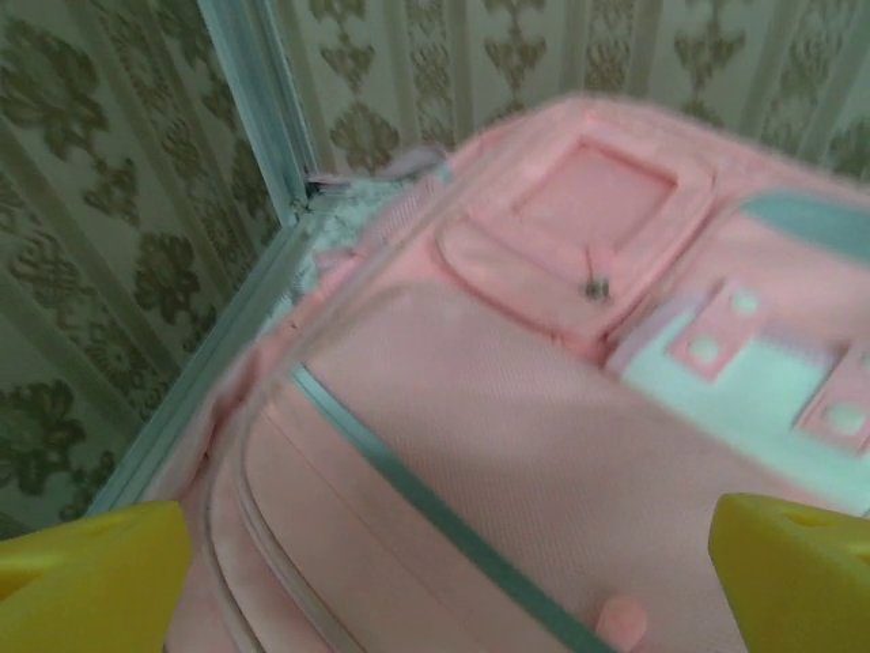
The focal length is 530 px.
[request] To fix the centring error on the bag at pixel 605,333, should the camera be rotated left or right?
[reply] right
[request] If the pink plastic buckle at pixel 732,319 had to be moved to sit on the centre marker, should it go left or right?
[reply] left
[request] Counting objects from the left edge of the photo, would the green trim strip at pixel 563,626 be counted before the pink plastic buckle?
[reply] yes
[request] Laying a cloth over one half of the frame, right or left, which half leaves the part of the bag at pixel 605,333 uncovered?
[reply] left
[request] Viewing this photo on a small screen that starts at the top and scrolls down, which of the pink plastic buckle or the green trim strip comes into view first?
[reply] the pink plastic buckle
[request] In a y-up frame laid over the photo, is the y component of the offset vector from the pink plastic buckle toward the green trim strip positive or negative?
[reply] negative
